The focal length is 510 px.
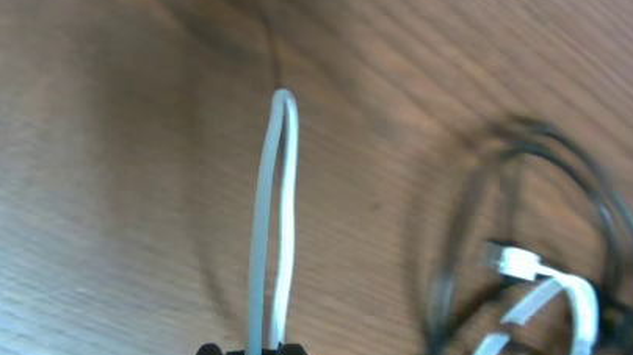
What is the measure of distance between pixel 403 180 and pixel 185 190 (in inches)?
3.98

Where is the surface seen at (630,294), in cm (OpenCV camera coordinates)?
(17.9, 6.8, 31.2)

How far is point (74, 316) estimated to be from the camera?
7.01 inches

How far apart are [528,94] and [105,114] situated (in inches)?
8.08

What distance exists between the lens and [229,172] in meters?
0.203

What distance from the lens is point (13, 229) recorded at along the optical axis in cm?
16.8

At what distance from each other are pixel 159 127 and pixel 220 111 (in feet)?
0.083

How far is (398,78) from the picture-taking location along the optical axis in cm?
23.8

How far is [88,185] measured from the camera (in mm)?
180

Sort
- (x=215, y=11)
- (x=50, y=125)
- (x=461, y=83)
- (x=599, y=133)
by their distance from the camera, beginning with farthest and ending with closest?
(x=599, y=133), (x=461, y=83), (x=215, y=11), (x=50, y=125)

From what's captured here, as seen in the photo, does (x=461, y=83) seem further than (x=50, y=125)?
Yes

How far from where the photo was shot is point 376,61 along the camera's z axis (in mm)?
232

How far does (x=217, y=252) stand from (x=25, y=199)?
0.075 metres

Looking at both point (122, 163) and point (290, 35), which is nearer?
point (122, 163)

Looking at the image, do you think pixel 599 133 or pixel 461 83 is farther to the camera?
pixel 599 133

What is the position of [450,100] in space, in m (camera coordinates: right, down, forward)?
(0.062, -0.036, 0.251)

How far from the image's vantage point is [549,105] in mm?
278

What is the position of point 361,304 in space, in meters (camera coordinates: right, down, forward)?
(0.020, 0.058, 0.233)

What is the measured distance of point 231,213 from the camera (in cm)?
20.4

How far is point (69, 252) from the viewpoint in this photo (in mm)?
177

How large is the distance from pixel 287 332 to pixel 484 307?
0.353 ft

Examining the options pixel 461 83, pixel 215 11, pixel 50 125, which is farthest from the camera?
pixel 461 83
